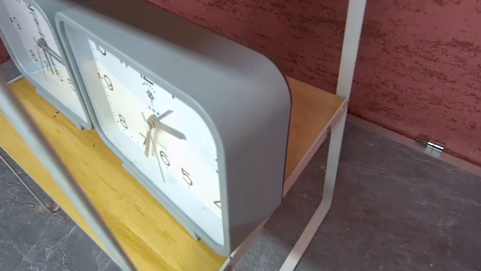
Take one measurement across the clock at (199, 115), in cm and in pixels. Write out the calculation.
True span ≈ 15.1 cm
Edges: (88, 3), (281, 198)
Span in pixels = √((281 - 88)² + (198 - 3)²) = 274 px
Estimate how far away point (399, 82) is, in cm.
43.7
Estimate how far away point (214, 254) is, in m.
0.183
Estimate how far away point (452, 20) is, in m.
0.355
